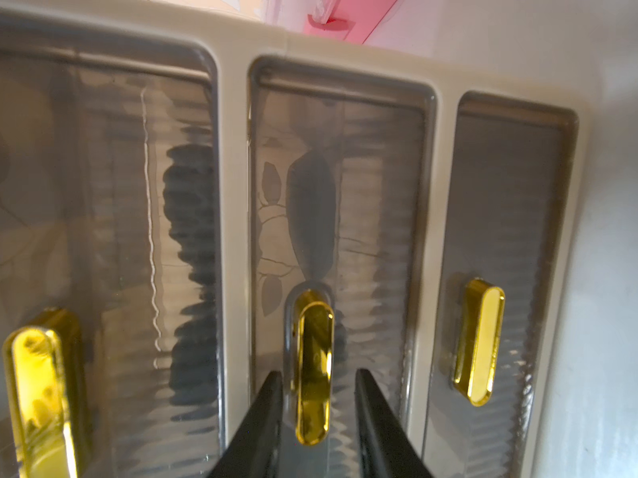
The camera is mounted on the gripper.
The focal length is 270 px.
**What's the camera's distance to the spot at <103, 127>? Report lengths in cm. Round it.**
8 cm

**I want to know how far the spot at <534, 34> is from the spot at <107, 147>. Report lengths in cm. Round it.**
20 cm

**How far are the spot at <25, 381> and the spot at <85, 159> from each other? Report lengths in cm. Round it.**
6 cm

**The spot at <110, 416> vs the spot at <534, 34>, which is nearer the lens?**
the spot at <110, 416>

